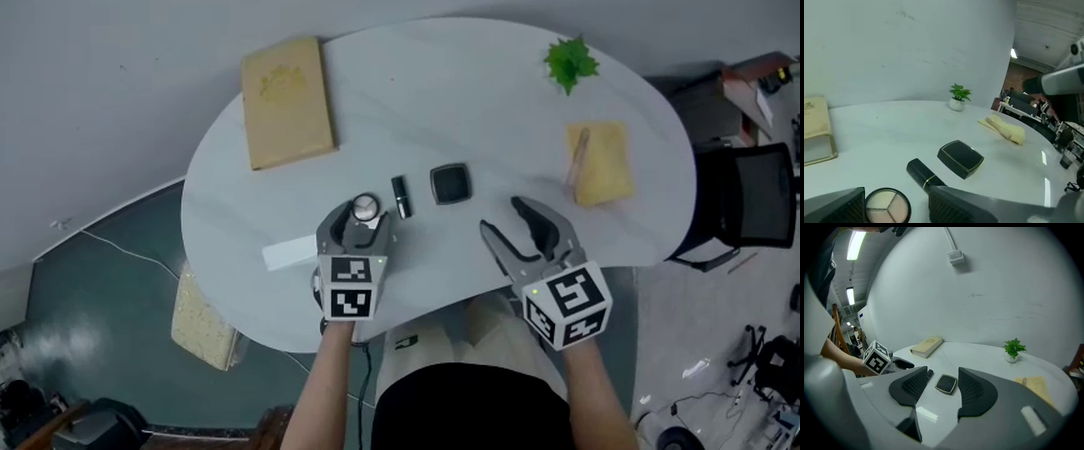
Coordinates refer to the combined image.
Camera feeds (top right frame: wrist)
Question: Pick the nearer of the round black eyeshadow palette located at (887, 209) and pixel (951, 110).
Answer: the round black eyeshadow palette located at (887, 209)

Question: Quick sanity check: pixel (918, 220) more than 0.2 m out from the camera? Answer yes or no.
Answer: no

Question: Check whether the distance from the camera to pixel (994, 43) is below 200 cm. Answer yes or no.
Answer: yes

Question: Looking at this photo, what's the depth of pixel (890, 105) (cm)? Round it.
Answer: 39 cm

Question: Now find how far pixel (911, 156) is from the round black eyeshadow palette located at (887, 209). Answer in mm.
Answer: 125 mm

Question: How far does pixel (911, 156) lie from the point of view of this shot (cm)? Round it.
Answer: 19 cm

